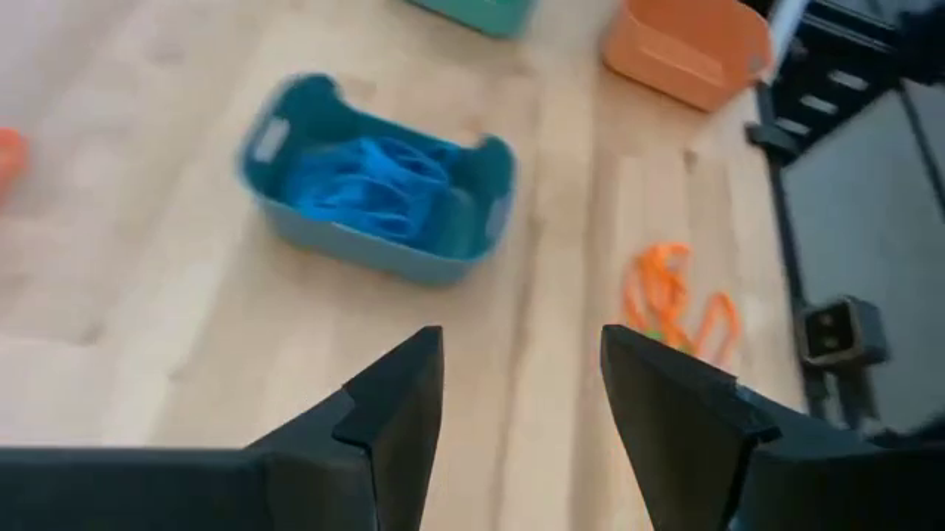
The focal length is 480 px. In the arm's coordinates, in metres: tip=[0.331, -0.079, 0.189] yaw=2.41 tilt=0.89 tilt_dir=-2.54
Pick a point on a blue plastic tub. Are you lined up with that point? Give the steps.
Blue plastic tub: pixel (306, 123)
Going straight down, the gripper lands at: (399, 460)
Offset right in the image ≈ -0.084 m
Offset up in the image ≈ 0.204 m
Image right, in the arm's axes = (cos(yaw), sin(yaw)) = (cos(2.41), sin(2.41)) = (-0.744, 0.668)
Image up, in the arm's axes = (-sin(yaw), cos(yaw)) = (-0.668, -0.744)
Move = offset right × image right + offset up × image up = -0.084 × (-0.744, 0.668) + 0.204 × (-0.668, -0.744) = (-0.074, -0.208) m
New position = tip + move = (0.331, -0.079) + (-0.074, -0.208) = (0.257, -0.287) m
Distance to move = √((-0.074)² + (-0.208)²) = 0.221 m
Lined up (within 0.02 m)? 0.221 ≥ 0.02, so no
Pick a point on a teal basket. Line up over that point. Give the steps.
Teal basket: pixel (507, 22)
Going straight down, the gripper lands at: (399, 460)
Offset right in the image ≈ 0.061 m
Offset up in the image ≈ 0.366 m
Image right, in the arm's axes = (cos(yaw), sin(yaw)) = (cos(2.41), sin(2.41)) = (-0.744, 0.668)
Image up, in the arm's axes = (-sin(yaw), cos(yaw)) = (-0.668, -0.744)
Move = offset right × image right + offset up × image up = 0.061 × (-0.744, 0.668) + 0.366 × (-0.668, -0.744) = (-0.290, -0.232) m
New position = tip + move = (0.331, -0.079) + (-0.290, -0.232) = (0.041, -0.311) m
Distance to move = √((-0.290)² + (-0.232)²) = 0.371 m
Lined up to begin with (within 0.02 m)? 0.371 ≥ 0.02, so no
